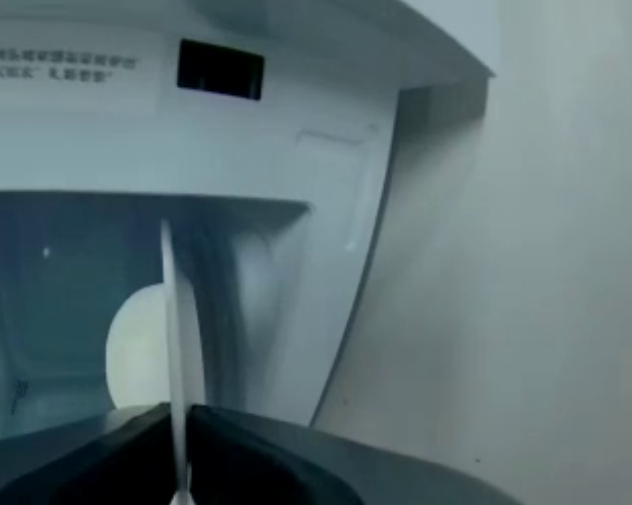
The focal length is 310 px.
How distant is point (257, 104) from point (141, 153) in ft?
0.113

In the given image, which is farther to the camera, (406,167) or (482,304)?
(406,167)

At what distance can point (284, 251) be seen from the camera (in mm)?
126

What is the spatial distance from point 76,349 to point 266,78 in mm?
363

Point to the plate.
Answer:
(178, 320)

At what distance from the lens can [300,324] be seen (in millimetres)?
129

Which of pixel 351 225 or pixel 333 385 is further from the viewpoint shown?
pixel 333 385

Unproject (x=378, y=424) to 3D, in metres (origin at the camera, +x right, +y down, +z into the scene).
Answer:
(0.034, 0.082, 0.147)

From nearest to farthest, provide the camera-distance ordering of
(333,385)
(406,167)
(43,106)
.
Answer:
(43,106), (406,167), (333,385)

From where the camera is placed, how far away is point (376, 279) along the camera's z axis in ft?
0.499

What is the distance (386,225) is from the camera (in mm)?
147

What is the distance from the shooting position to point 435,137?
0.126 m

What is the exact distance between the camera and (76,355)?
27.4cm

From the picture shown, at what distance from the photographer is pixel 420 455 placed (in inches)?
5.01

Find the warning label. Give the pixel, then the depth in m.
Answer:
(27,66), 0.039 m

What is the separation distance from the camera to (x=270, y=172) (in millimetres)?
90

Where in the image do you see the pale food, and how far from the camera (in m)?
(133, 353), 0.117 m

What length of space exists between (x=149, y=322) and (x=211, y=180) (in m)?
0.079

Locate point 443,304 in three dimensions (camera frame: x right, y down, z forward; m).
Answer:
(0.050, 0.020, 0.125)

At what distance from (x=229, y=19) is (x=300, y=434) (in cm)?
11.3
